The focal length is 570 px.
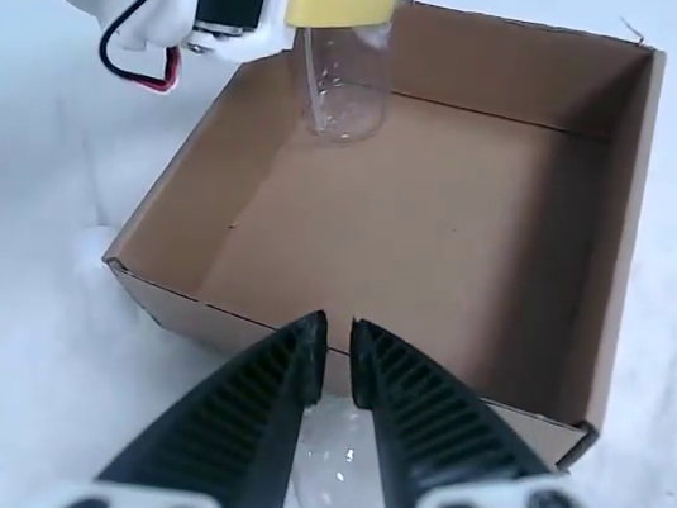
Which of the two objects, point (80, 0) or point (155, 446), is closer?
point (155, 446)

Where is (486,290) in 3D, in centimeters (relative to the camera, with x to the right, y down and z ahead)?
(6.0, 1.5, 23.4)

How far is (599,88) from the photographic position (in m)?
0.245

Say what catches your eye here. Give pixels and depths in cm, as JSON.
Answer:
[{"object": "cardboard box", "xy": [367, 228], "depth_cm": 25.3}]

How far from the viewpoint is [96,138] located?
29.3cm

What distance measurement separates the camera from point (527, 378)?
0.216m

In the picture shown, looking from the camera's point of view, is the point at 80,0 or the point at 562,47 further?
the point at 562,47

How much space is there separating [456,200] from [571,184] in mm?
52

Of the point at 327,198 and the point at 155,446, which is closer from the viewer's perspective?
the point at 155,446

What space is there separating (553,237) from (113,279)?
0.190 meters

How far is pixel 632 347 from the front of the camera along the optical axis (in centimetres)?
21.8

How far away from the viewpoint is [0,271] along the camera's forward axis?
25.8cm

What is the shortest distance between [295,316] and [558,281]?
0.355ft

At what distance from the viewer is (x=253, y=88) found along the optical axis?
0.242m

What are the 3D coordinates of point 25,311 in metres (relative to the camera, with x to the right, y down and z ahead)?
(-0.132, 0.024, 0.247)

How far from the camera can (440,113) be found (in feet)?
0.925

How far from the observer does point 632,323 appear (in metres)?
0.223

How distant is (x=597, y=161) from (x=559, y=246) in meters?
0.051
